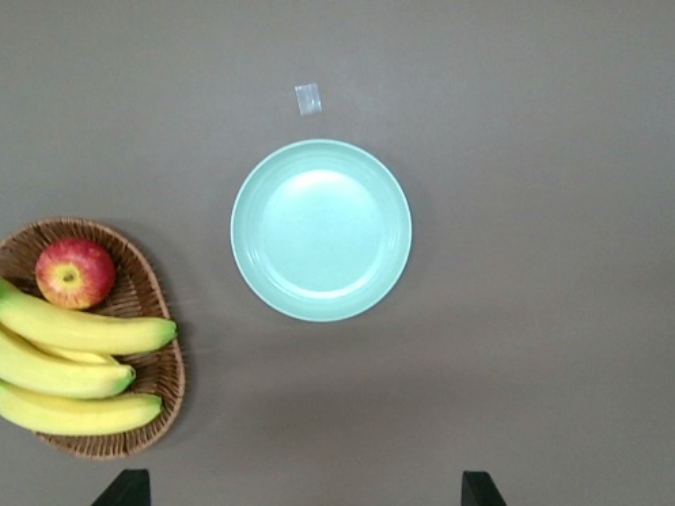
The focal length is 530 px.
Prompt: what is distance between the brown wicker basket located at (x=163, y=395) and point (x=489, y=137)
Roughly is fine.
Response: 47 cm

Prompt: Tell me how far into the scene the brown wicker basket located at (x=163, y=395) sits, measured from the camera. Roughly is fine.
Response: 59 cm

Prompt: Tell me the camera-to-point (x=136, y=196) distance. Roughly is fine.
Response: 59 cm

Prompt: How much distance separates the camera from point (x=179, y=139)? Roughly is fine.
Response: 59 cm

